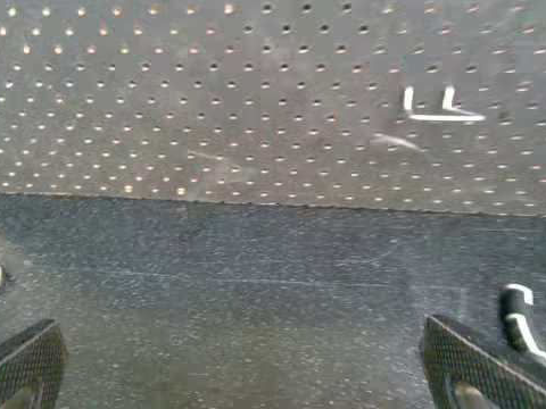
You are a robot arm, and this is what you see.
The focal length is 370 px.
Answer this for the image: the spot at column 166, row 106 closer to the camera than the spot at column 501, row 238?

Yes

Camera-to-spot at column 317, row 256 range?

32.0 cm

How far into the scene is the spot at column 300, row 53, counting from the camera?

26.5 cm

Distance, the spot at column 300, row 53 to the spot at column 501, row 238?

23.3 cm

